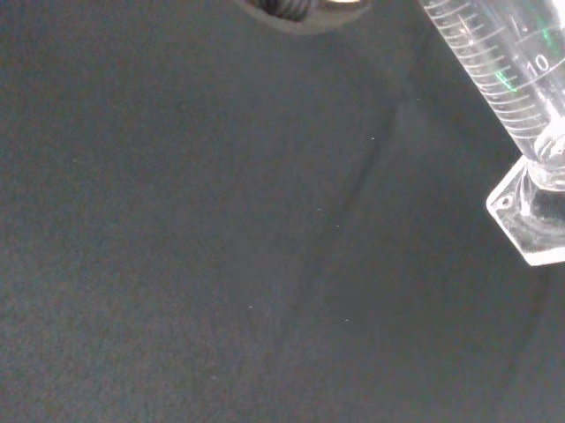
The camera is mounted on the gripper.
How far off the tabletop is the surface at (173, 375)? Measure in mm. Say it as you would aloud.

Zero millimetres

